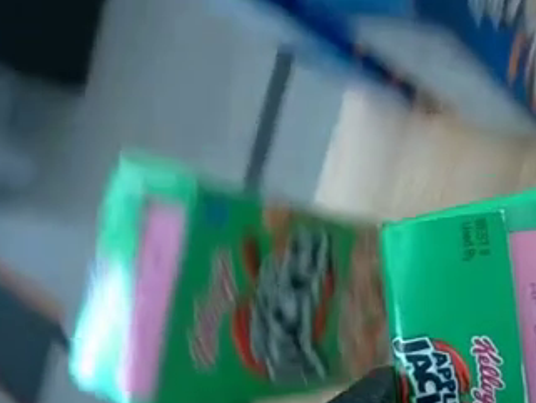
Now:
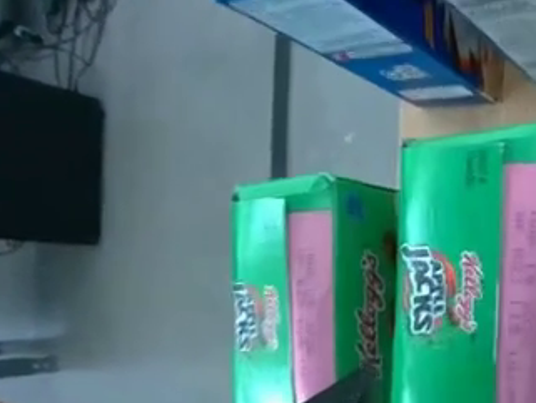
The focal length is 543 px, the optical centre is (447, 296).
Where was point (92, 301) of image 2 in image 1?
[64, 151]
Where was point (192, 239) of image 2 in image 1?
[179, 118]
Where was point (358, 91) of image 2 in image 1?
hidden
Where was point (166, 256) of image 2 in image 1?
[148, 127]
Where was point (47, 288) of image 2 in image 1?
[19, 124]
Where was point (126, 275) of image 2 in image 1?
[104, 134]
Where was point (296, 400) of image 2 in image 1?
[124, 366]
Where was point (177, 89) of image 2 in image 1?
out of view
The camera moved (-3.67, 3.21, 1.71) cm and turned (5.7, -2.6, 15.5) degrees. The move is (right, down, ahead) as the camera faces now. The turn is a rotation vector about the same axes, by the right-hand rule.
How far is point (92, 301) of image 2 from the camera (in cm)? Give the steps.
Match in image 1: (64, 151)
Lens distortion: too large to triangulate
Depth ≈ 218.2 cm
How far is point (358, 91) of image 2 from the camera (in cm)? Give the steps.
Match in image 1: hidden, so can't triangulate
Depth ≈ 150.9 cm
